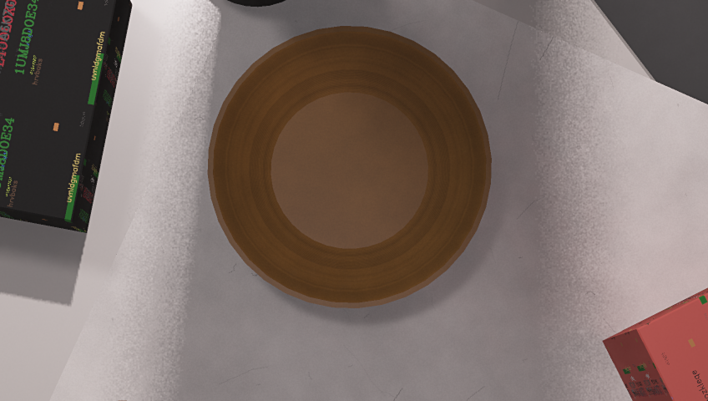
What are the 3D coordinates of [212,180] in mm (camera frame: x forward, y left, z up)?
(1286, 78, 11)

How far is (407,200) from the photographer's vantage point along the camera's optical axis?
130.5 cm

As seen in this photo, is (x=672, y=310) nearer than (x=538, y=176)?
Yes

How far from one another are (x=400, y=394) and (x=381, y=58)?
188 millimetres

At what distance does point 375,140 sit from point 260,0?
0.10 m

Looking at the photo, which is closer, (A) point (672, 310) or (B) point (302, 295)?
(A) point (672, 310)

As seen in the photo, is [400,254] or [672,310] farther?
[400,254]

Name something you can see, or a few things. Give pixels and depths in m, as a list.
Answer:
- plate (349, 167): 1.307 m

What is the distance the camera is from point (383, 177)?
1.31 meters

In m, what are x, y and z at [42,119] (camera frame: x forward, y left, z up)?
(1.239, 0.166, 0.043)

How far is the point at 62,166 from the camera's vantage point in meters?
1.24

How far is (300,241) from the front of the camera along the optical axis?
1.30 meters

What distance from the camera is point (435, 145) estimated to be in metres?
1.30

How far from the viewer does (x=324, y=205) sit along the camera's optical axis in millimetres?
1305

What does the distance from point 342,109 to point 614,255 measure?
6.84 inches

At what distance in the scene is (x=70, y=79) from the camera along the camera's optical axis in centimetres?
124.1

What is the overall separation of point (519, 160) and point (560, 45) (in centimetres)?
7.0

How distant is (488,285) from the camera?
1305 millimetres
